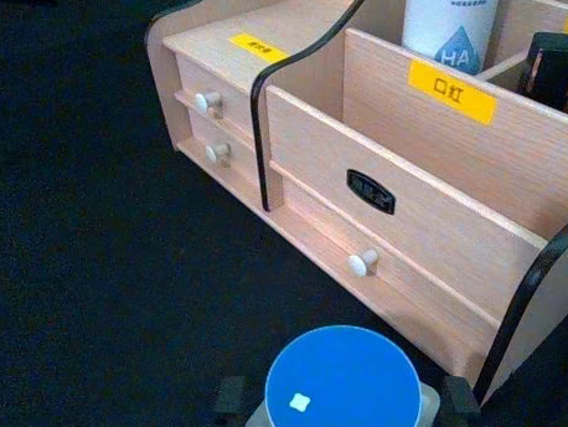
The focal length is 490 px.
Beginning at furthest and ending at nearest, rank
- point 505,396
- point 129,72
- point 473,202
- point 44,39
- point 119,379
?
point 44,39 > point 129,72 > point 119,379 > point 505,396 > point 473,202

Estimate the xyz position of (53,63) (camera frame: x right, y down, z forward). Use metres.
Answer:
(-0.225, -0.147, 0.504)

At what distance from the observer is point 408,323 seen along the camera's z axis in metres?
0.238

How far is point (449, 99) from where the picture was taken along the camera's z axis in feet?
0.765

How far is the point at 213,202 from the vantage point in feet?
1.083

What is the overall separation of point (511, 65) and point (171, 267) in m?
0.215

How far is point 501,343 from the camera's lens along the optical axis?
0.565 feet

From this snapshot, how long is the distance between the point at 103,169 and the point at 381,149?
9.21 inches

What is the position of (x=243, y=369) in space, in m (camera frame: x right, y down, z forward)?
(-0.019, 0.076, 0.236)

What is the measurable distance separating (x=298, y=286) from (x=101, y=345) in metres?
0.106

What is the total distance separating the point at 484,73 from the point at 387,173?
0.260ft

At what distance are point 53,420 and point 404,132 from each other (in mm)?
224

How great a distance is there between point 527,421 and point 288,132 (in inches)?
7.02

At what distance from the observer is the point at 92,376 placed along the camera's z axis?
0.239 meters

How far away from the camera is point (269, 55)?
0.299m

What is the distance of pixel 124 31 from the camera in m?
0.563

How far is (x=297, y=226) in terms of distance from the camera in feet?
0.976

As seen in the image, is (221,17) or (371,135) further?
(221,17)

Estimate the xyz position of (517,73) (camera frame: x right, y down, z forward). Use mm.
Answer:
(121, -72, 246)

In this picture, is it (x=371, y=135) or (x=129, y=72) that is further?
(x=129, y=72)

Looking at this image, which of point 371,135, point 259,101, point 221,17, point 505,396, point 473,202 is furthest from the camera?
point 221,17

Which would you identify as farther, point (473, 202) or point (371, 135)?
point (371, 135)

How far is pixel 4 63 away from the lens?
0.508 metres
